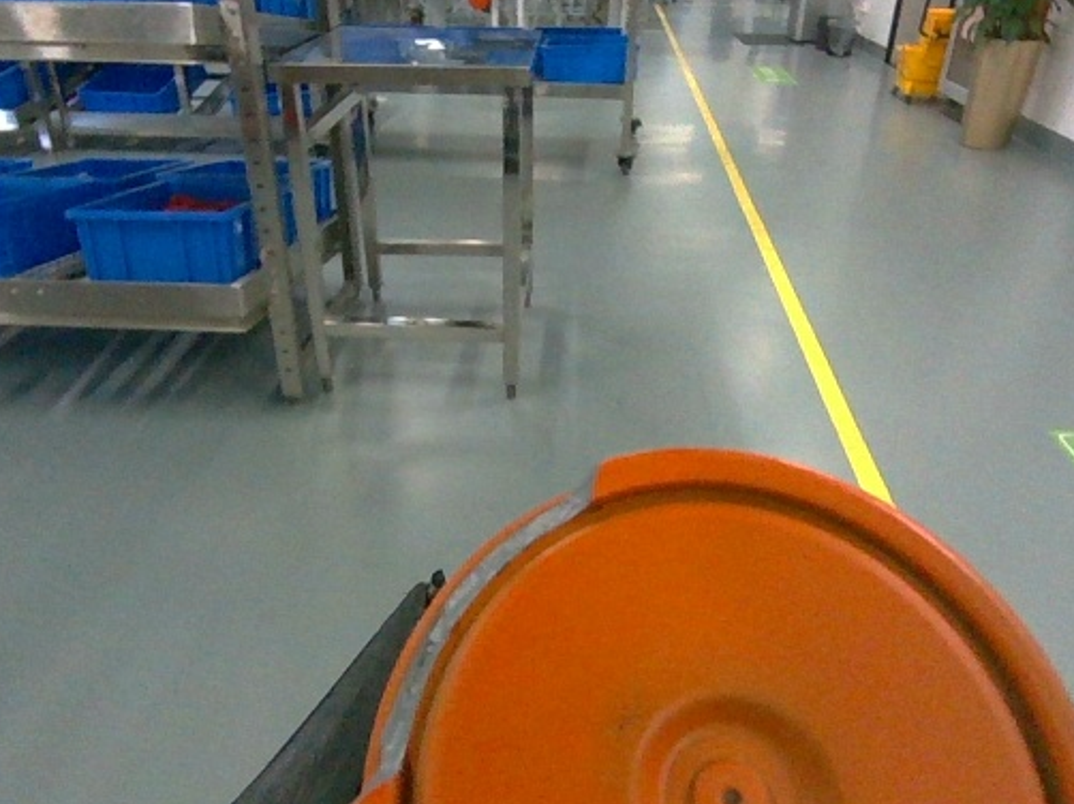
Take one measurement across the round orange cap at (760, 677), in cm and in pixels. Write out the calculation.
Physical size: about 5.5 cm
Opposite edges: (390, 677), (1057, 677)
Size in pixels = 1057 - 390 = 667 px
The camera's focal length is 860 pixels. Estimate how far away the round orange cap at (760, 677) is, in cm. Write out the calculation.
Distance = focal length * physical size / size in pixels = 860 * 5.5 / 667 = 7.1 cm
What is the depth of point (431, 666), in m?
0.08
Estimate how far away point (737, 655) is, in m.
0.07
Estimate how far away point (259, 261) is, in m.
1.98
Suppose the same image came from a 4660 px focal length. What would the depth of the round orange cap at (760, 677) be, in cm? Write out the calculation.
Distance = focal length * physical size / size in pixels = 4660 * 5.5 / 667 = 38.4 cm
